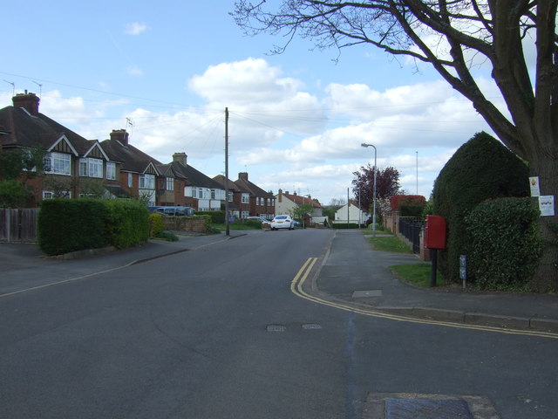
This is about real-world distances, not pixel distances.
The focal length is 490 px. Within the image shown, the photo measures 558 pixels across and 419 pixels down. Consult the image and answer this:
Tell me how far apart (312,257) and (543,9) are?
13015mm

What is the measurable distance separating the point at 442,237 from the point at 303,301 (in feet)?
11.5

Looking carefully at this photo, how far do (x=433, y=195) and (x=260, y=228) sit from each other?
4565cm

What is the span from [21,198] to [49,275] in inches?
407

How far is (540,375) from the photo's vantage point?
5332mm

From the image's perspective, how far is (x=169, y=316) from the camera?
8539mm

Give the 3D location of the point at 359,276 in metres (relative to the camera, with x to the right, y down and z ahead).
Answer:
(2.28, 1.88, 13.76)

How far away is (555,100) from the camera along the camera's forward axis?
10062 millimetres

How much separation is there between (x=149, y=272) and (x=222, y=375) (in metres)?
10.3

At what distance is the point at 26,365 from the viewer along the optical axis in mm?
5730

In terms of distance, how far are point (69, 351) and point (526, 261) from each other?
28.6ft

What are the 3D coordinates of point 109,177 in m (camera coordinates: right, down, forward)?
(-15.24, -2.86, 43.78)

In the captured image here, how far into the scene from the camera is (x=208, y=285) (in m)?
12.2

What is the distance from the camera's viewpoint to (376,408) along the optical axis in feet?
14.8

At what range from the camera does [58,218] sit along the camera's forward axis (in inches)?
723

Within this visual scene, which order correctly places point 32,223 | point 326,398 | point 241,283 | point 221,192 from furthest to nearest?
point 221,192, point 32,223, point 241,283, point 326,398

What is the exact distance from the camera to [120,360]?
5.95 m

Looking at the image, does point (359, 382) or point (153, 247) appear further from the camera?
point (153, 247)

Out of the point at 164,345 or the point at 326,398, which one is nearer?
the point at 326,398

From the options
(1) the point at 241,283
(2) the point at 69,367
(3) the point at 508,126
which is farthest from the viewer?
(1) the point at 241,283

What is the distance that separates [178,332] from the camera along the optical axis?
7.38 m

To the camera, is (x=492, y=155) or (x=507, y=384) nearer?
(x=507, y=384)

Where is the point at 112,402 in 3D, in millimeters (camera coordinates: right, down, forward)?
(-1573, 1829, 4613)
